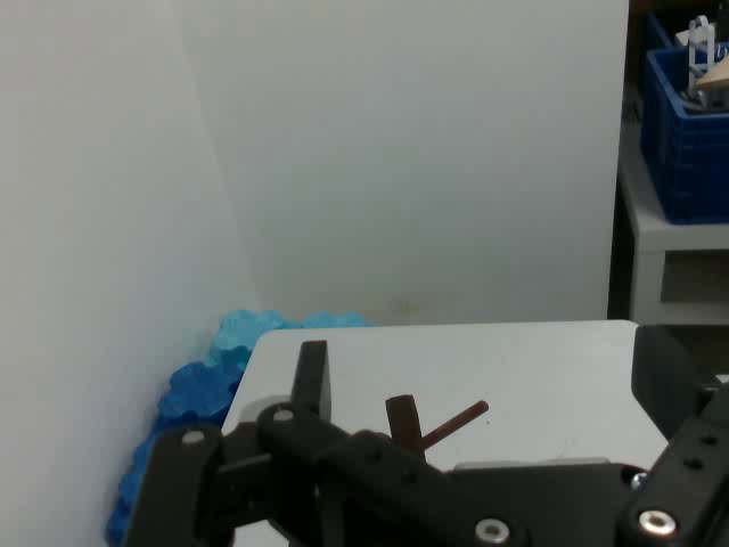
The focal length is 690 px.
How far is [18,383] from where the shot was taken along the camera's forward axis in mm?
795

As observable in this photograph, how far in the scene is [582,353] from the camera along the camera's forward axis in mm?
985

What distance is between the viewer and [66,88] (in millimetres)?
893

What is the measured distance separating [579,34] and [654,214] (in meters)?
0.452

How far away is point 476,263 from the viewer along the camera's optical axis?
1.469m

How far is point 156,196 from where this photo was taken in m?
1.120

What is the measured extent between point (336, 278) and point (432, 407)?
24.41 inches

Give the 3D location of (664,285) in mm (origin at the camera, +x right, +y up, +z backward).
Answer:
(695, -30, -1612)

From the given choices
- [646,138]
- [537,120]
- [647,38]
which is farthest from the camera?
[647,38]

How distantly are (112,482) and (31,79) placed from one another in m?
0.545

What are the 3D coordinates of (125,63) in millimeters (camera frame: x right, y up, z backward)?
(-358, 314, -1042)

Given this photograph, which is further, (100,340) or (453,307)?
(453,307)

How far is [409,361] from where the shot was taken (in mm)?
1022

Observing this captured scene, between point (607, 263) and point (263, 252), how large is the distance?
2.392ft

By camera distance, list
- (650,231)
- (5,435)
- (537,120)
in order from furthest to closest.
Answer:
(650,231), (537,120), (5,435)

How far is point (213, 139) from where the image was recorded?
134.2 cm

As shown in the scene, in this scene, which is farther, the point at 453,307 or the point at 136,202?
the point at 453,307

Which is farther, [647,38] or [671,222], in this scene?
[647,38]

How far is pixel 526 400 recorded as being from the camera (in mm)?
927

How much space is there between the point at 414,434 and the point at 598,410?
0.462m

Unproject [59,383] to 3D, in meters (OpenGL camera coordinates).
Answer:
(-0.381, -0.139, -0.869)

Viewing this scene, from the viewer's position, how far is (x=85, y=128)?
93.4 cm

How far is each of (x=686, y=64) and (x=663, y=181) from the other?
0.275 meters
